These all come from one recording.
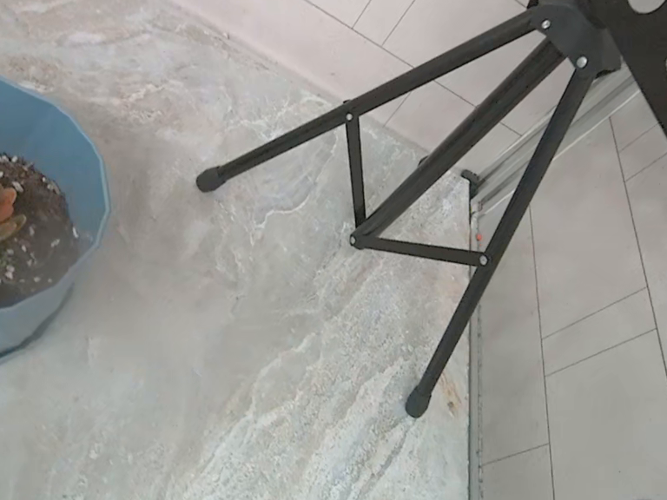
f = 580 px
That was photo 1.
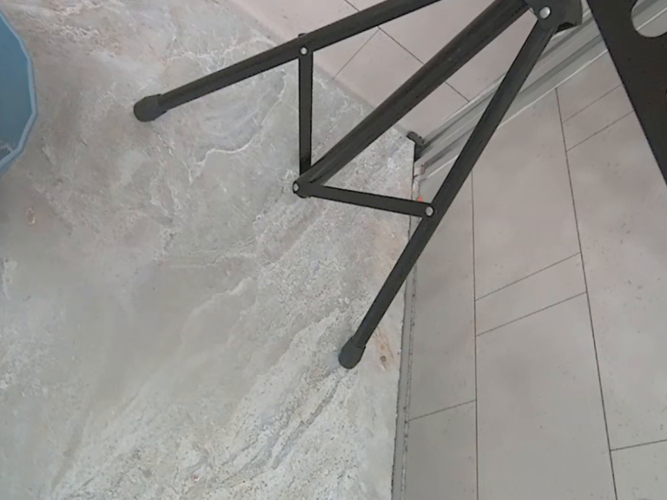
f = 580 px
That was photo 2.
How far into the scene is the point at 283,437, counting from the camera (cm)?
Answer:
About 46.6 cm
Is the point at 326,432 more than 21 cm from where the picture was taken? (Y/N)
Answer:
Y
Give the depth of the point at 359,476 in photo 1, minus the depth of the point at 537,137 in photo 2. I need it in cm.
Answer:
-14.4 cm
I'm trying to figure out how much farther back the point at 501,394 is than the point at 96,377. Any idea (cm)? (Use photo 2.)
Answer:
About 13.2 cm
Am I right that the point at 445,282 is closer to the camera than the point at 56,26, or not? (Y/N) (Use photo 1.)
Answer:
N
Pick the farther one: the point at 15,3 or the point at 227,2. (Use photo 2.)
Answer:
The point at 227,2
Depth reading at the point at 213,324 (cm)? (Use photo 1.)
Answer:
About 47.6 cm
